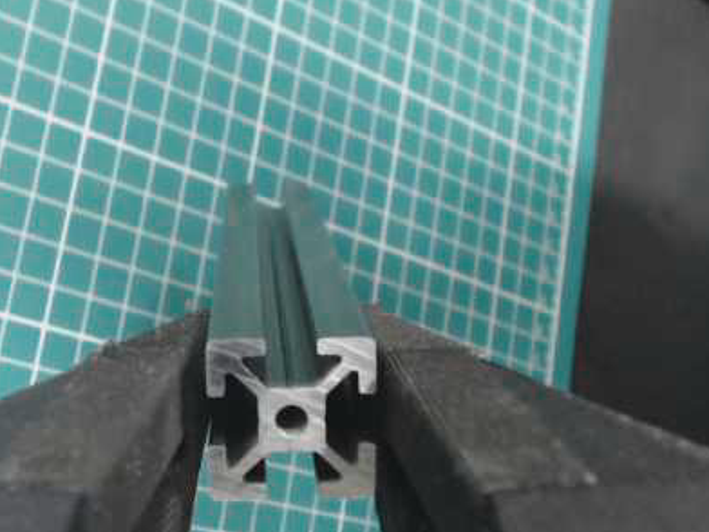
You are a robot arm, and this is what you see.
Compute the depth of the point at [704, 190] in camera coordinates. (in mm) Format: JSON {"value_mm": 424}
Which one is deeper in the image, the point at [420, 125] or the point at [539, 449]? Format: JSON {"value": "point at [420, 125]"}
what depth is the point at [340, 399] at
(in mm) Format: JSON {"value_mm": 142}
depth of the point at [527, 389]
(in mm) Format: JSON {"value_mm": 116}
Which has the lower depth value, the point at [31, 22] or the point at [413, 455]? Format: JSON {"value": "point at [413, 455]"}
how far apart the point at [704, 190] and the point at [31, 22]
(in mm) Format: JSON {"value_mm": 255}
